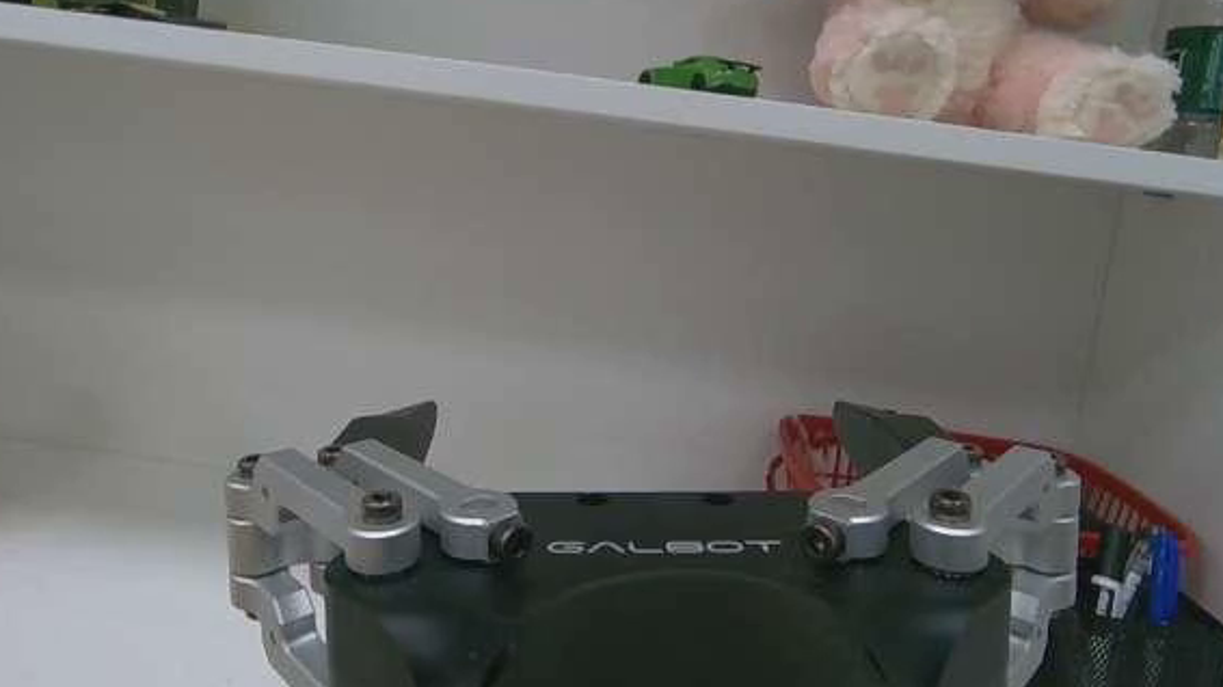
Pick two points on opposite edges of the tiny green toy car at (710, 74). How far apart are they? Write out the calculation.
True span ≈ 6.7 cm
Edge pixels: (652, 67), (759, 81)
Span in pixels = √((759 − 652)² + (81 − 67)²) = 108 px
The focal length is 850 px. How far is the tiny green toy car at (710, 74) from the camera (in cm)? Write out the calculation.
Distance = focal length × true span / span in pixels = 850 × 6.7 / 108 = 52.7 cm
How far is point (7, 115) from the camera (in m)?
0.69
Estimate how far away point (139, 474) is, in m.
0.68
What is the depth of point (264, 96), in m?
0.68
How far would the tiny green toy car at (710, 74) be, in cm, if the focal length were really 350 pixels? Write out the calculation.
Distance = focal length × true span / span in pixels = 350 × 6.7 / 108 = 21.7 cm
